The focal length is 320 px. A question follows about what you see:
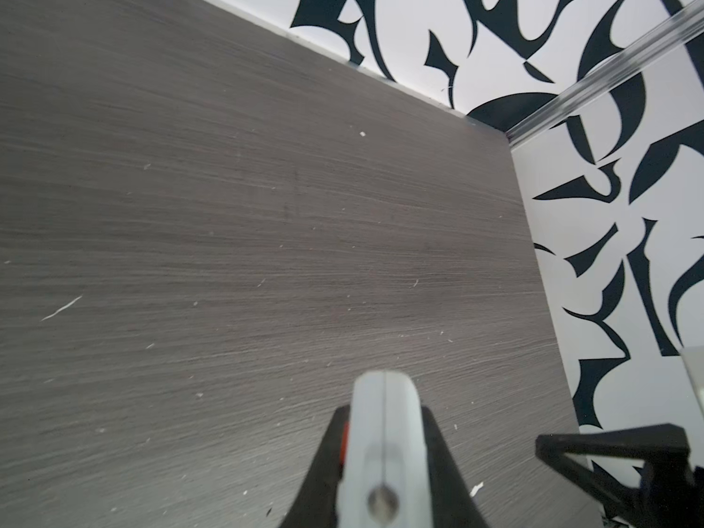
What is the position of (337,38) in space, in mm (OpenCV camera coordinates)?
(-19, -318, 461)

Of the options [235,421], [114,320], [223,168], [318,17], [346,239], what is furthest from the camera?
[318,17]

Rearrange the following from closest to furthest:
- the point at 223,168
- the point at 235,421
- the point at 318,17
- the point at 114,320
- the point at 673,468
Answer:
1. the point at 673,468
2. the point at 114,320
3. the point at 235,421
4. the point at 223,168
5. the point at 318,17

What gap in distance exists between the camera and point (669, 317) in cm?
47.1

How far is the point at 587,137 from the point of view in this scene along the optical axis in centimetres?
57.5

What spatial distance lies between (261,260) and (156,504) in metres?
0.190

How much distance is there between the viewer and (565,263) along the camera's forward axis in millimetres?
610

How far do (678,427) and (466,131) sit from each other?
1.744 ft

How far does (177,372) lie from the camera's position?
27.5 centimetres

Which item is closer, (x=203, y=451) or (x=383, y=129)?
(x=203, y=451)

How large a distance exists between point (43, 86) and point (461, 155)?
536mm

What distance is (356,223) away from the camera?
40.1 cm

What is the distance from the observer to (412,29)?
1.500 feet

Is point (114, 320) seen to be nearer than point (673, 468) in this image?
No

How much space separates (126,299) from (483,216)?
0.509m

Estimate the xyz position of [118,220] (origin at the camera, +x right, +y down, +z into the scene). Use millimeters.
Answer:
(-192, -35, 280)

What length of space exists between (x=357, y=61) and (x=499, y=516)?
0.639 meters

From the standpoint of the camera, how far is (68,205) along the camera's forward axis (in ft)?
0.875

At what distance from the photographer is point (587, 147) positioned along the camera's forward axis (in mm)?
575

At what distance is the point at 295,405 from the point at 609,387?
576mm

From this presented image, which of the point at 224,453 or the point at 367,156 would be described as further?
the point at 367,156

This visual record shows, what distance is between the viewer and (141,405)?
0.852ft

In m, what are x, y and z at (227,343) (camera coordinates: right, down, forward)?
(-0.109, 0.066, 0.298)
